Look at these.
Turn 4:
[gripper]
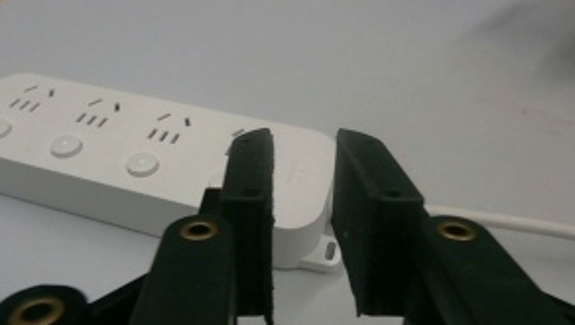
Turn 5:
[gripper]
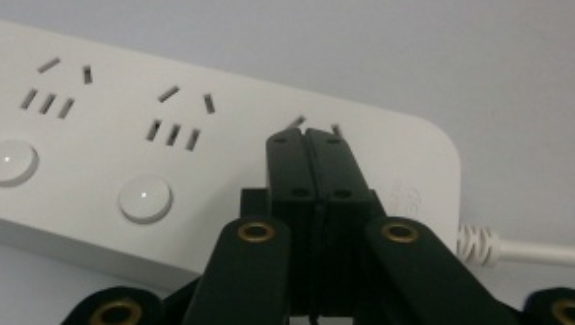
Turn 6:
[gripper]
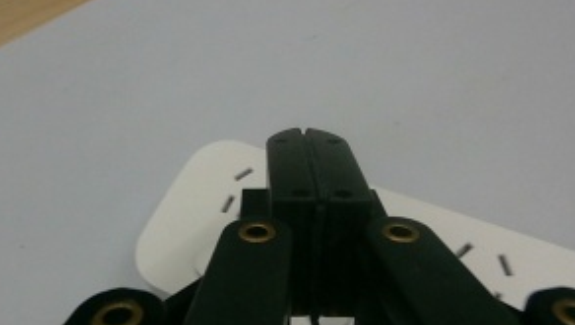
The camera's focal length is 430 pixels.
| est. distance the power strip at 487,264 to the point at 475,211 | 0.05 m |
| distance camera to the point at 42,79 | 0.25 m |
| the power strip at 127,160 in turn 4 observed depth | 0.20 m |
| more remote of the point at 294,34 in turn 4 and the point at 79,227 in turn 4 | the point at 294,34 in turn 4 |
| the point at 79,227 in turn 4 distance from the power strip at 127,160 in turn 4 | 0.04 m |
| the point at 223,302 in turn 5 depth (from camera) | 0.06 m |
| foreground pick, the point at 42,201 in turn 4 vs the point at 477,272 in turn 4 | the point at 477,272 in turn 4 |
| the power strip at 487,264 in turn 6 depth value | 0.14 m |
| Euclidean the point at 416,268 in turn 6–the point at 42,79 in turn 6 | 0.25 m |
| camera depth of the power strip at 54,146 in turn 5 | 0.13 m |
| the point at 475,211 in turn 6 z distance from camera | 0.19 m |
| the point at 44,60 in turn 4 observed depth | 0.32 m |
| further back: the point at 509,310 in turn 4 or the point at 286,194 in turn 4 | the point at 286,194 in turn 4 |
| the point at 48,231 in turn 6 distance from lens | 0.19 m |
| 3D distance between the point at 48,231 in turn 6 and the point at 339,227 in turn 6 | 0.16 m |
